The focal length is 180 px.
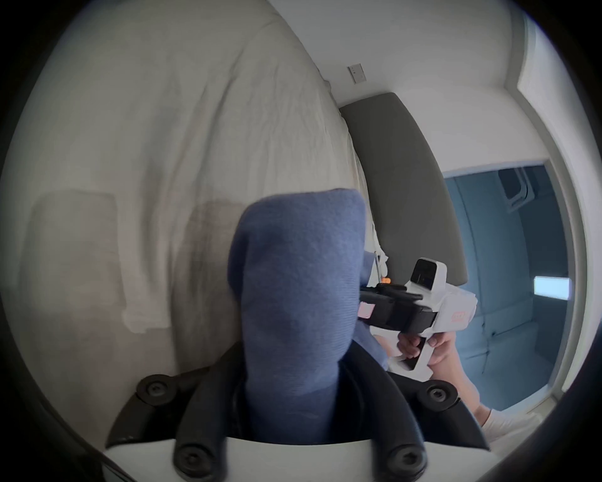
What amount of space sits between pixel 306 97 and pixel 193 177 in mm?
343

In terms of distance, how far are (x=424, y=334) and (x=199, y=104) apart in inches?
13.39

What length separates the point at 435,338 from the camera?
7.86 inches

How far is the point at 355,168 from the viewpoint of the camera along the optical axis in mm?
734

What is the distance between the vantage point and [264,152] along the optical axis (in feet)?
0.413

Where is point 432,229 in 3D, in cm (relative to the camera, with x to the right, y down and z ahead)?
(71.0, -6.7, 79.9)

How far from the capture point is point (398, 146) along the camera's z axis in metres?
0.935

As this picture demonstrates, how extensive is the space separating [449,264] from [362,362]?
1013mm

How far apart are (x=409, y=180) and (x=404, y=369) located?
0.998 metres

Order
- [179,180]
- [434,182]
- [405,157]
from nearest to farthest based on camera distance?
[179,180], [434,182], [405,157]

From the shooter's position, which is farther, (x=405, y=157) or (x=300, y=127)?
(x=405, y=157)

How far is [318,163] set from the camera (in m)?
0.244

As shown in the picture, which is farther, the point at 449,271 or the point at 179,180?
the point at 449,271

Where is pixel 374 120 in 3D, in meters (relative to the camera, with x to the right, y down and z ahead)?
(0.531, -0.875, 1.030)

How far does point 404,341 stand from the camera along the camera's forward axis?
237 millimetres

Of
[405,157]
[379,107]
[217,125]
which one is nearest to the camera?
[217,125]

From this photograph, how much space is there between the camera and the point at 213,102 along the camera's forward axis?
81 millimetres

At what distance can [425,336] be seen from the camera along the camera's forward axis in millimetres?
202

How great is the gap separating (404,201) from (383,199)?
0.126 metres

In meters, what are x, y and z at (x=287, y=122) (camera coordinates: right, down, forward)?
(-0.016, -0.140, 0.179)

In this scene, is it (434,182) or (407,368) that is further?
(434,182)

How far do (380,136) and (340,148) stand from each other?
2.594 ft

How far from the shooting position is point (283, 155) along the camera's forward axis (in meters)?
0.153
